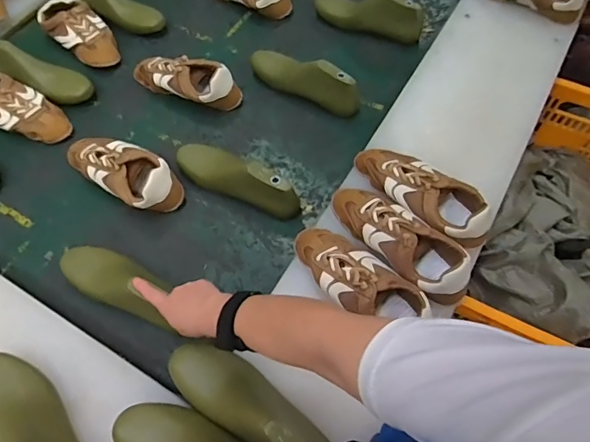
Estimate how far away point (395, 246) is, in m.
0.62
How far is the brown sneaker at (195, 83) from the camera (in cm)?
88.1
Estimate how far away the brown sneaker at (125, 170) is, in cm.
77.5
